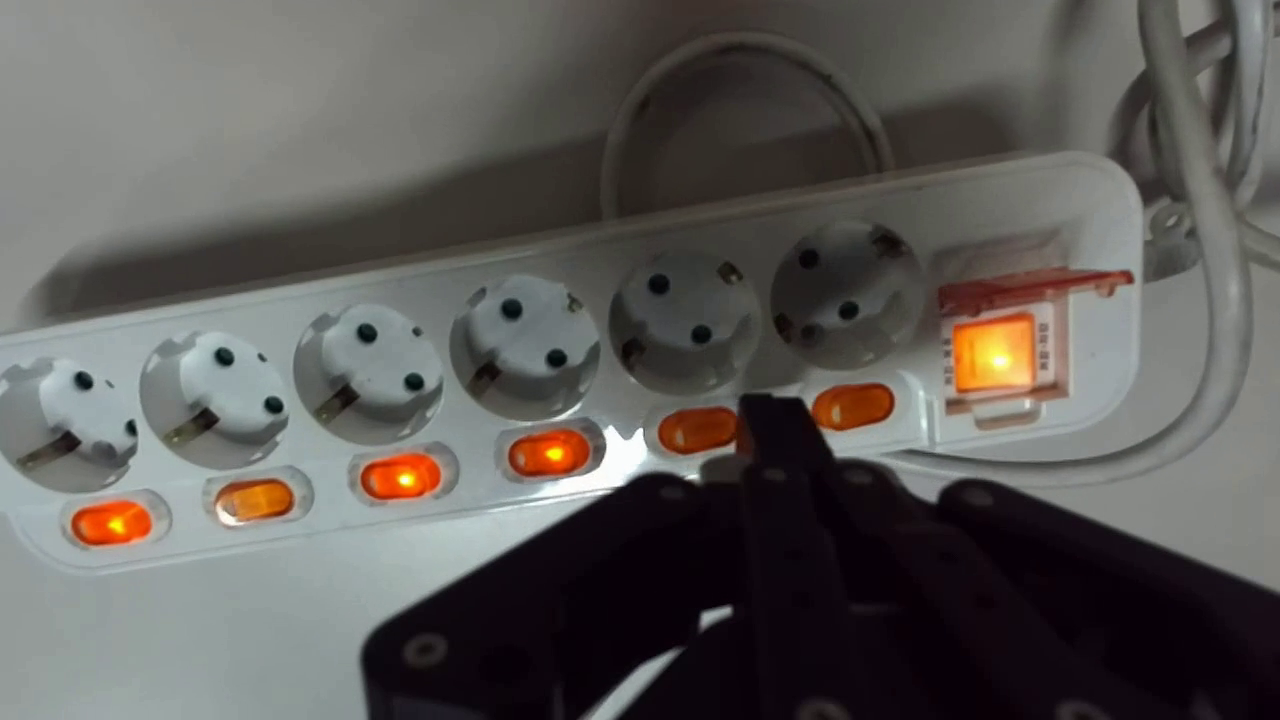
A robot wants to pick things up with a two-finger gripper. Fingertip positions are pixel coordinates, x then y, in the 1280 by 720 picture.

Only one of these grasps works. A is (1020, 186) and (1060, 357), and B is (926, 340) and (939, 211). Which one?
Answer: A

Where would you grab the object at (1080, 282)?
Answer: [[1030, 339], [1053, 210]]

